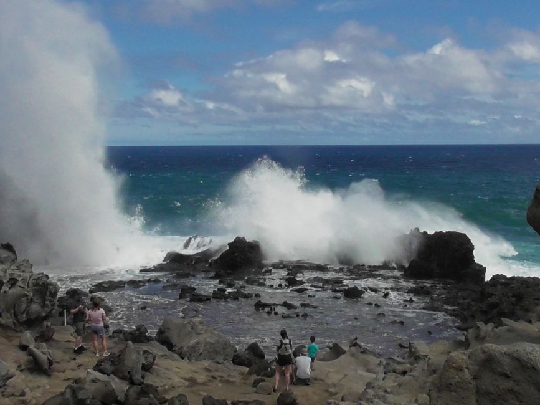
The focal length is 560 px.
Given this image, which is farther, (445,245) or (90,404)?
(445,245)

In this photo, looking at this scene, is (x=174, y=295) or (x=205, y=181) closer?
(x=174, y=295)

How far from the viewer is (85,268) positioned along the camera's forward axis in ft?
86.7

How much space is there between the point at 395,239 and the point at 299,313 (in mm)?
11690

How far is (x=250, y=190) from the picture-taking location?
3929cm

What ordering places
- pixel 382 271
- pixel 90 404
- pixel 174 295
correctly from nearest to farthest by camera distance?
pixel 90 404
pixel 174 295
pixel 382 271

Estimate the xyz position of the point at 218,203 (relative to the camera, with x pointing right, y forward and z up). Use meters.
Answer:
(-4.16, 45.26, -0.08)

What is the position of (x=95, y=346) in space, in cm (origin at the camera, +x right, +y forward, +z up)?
(-356, 1123, -293)

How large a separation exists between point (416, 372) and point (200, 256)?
2140 centimetres

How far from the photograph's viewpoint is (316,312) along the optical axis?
64.1ft

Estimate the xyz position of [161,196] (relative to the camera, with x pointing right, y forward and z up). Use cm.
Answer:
(-1107, 5658, 60)

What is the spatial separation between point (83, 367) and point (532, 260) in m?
26.5

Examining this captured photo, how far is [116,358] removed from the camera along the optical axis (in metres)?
10.1

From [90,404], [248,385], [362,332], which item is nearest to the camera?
[90,404]

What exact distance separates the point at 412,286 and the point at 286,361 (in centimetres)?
1348

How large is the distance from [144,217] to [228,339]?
30323 millimetres

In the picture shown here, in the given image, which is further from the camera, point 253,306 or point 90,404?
point 253,306

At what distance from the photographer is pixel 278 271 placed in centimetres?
2657

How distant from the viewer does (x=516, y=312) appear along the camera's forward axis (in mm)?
16835

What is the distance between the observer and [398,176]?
79.2 metres

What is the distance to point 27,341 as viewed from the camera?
1053 cm

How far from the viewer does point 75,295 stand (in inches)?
780

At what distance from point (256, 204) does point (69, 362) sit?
2745cm
